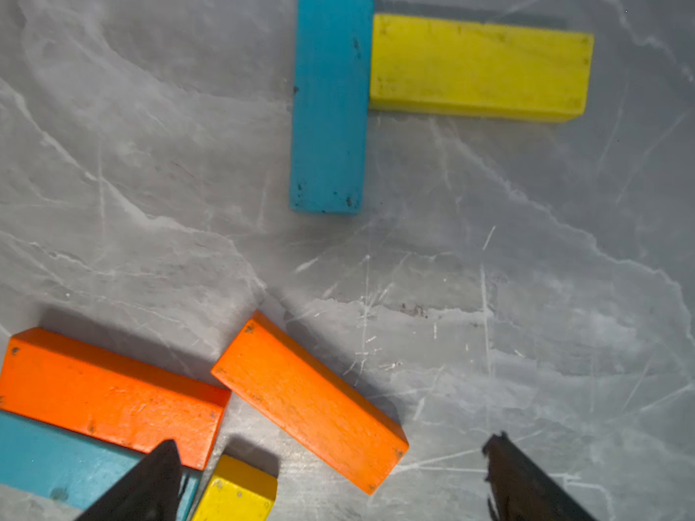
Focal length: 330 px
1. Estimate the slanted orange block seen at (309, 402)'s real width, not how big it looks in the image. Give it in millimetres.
Approximately 32mm.
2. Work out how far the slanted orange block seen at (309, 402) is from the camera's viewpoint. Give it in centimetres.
Approximately 14cm.
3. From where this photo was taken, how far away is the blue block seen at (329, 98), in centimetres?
Approximately 13cm.
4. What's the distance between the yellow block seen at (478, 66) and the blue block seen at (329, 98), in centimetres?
Approximately 6cm.
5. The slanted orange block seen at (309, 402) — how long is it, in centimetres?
Approximately 9cm.
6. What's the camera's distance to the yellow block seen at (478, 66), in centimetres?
Approximately 13cm.
